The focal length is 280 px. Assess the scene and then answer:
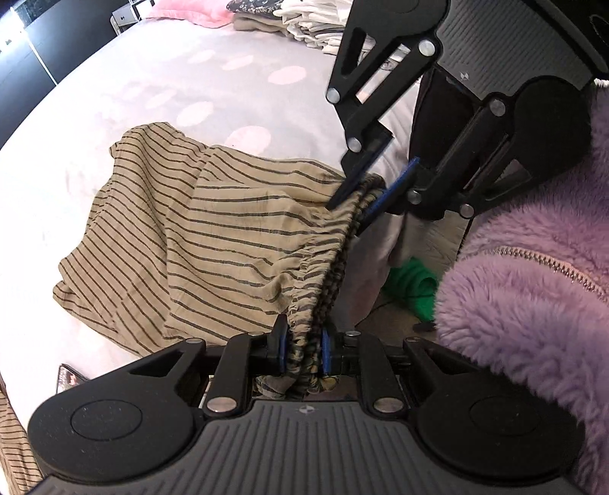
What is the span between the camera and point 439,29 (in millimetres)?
85

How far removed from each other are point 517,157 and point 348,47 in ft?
0.329

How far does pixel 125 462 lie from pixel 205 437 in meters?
0.018

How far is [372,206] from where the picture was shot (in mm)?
173

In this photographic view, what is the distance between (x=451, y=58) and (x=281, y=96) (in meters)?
0.359

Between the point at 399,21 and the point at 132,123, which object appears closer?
the point at 399,21

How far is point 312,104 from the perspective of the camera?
0.377 meters

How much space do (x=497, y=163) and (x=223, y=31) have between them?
0.832 metres

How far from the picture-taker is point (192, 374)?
79mm

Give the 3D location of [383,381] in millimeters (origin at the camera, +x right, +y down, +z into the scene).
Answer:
(21, 34, 71)

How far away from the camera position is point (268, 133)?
1.177ft

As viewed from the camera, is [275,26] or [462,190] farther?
[275,26]

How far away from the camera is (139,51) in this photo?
2.213 feet

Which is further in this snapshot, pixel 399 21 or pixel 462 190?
pixel 462 190

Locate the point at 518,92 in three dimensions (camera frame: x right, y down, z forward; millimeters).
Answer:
(91, -70, 83)

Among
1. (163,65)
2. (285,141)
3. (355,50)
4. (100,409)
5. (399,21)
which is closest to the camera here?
(100,409)

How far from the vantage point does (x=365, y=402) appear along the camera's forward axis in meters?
0.063

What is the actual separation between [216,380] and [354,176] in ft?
0.445

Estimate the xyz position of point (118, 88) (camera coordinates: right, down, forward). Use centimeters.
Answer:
(-51.4, -45.5, 54.9)

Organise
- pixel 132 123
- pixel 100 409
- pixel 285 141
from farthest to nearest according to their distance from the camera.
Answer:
pixel 132 123
pixel 285 141
pixel 100 409

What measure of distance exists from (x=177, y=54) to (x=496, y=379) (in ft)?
2.840

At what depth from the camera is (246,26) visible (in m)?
0.561

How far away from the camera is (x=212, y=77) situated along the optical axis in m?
0.461
